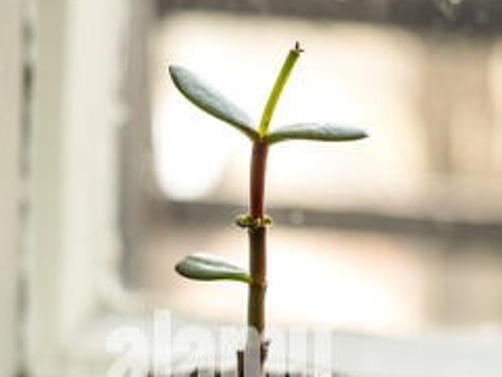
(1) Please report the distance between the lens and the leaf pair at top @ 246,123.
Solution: roughly 40.9 centimeters
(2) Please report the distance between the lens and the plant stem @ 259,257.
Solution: roughly 41.9 centimeters
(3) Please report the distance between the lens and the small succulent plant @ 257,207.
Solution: roughly 41.6 centimeters
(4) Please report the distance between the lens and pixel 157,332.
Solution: roughly 58.6 centimeters
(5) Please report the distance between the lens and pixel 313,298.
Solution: roughly 60.3 centimeters
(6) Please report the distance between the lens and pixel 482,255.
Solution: roughly 58.7 centimeters
